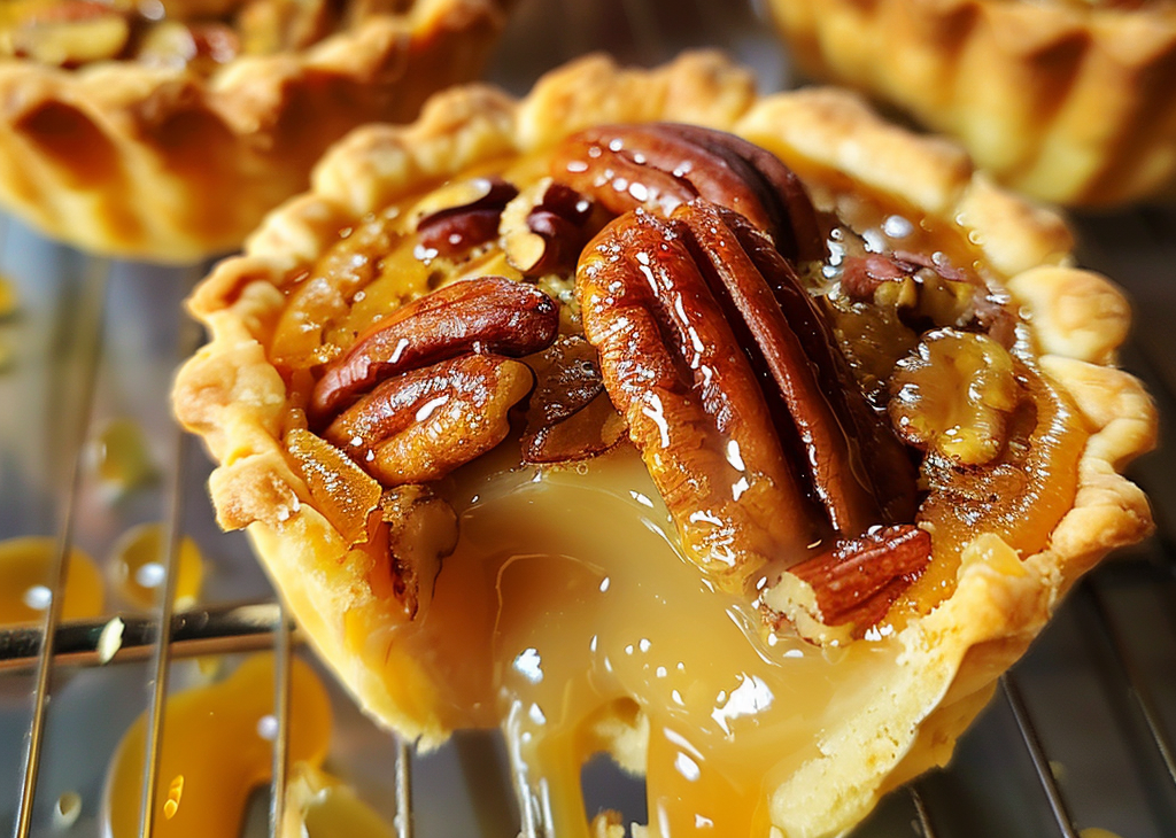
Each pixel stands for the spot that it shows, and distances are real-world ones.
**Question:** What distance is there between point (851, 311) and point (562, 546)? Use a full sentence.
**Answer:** As the crow flies, point (851, 311) to point (562, 546) is 1.1 in.

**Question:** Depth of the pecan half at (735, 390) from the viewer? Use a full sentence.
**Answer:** The distance from the camera to the pecan half at (735, 390) is 4.5 in.

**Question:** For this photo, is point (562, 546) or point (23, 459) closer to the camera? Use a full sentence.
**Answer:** The nearer to the camera, of point (562, 546) and point (23, 459), is point (562, 546).

